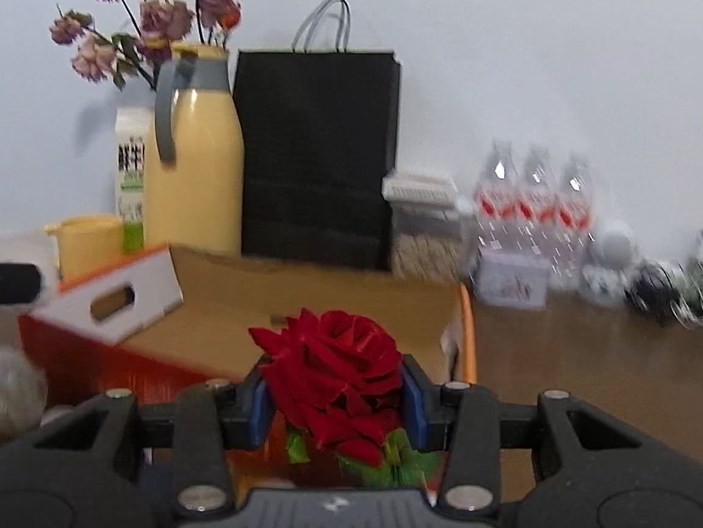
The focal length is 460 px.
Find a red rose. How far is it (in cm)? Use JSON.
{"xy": [331, 377], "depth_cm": 11.8}
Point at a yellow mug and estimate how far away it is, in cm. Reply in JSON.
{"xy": [91, 242], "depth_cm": 51.3}
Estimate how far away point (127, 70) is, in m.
0.628
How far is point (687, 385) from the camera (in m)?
0.372
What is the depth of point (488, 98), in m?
0.664
